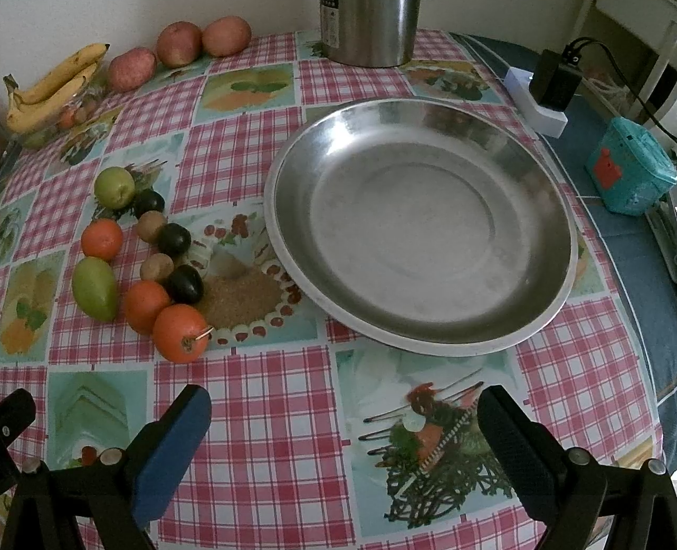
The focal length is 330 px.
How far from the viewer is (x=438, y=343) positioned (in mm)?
162

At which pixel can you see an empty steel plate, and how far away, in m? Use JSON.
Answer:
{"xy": [420, 223], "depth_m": 0.236}

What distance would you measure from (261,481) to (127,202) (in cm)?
25.2

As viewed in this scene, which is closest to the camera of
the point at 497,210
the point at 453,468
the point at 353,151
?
the point at 453,468

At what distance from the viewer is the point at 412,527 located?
0.437 ft

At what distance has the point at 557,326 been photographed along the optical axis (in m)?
0.20

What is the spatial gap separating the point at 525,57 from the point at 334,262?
1.769 feet

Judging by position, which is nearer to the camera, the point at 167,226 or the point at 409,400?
the point at 409,400

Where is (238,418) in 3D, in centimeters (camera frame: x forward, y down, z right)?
(17.2, 8.4, -6.0)

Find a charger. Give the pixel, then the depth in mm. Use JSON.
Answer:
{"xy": [549, 86], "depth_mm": 251}

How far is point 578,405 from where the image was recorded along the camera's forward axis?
0.16 metres

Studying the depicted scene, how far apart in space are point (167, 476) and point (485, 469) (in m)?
0.17

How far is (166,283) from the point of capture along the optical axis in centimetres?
19.8

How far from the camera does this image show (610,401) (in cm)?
16.0

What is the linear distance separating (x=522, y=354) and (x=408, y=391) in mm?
84

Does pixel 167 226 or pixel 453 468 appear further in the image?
pixel 167 226

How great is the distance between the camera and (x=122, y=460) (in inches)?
2.28

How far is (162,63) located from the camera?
37.0 centimetres

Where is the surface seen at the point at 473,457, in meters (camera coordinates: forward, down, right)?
(0.154, 0.105, 0.079)
